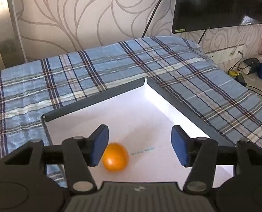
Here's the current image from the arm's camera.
Prompt: Which has the larger depth value, pixel (188, 133) or pixel (217, 91)?
Response: pixel (217, 91)

Prompt: Which one is more in the foreground, pixel (48, 62) or the orange fruit at (116, 157)?
Response: orange fruit at (116, 157)

Prompt: Is pixel (156, 7) farther from the camera than pixel (80, 96), or is it the other way around?
Response: pixel (156, 7)

Prompt: Report the depth value at pixel (206, 86). Answer in mm.
Response: 354

Prompt: Distance of pixel (250, 88) from the lens (mm)?
Response: 950

